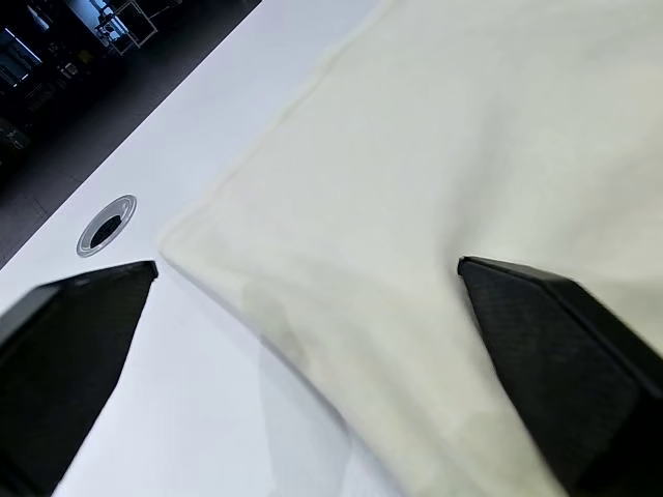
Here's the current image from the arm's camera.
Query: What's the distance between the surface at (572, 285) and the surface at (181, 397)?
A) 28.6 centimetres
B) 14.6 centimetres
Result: B) 14.6 centimetres
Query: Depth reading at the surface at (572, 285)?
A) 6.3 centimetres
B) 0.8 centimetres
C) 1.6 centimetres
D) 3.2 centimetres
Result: A) 6.3 centimetres
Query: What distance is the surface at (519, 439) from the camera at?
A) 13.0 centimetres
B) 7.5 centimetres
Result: B) 7.5 centimetres
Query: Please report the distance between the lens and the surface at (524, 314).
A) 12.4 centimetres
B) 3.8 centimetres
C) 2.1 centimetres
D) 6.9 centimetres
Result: D) 6.9 centimetres
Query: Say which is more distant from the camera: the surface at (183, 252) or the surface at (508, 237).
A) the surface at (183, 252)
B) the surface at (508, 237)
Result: A) the surface at (183, 252)
